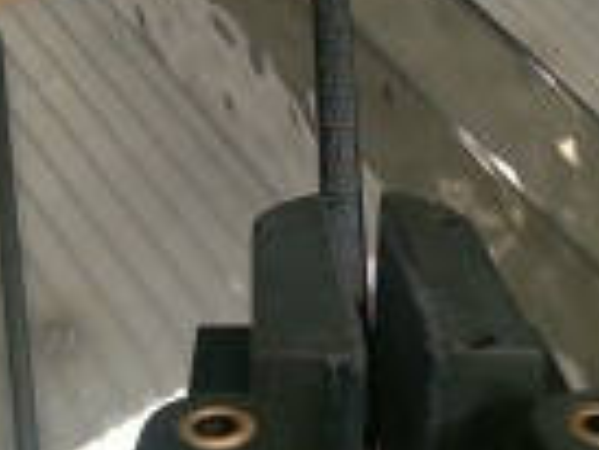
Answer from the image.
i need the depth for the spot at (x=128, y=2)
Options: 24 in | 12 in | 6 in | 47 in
12 in
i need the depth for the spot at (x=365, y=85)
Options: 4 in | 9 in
9 in
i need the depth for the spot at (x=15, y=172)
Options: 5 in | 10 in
10 in
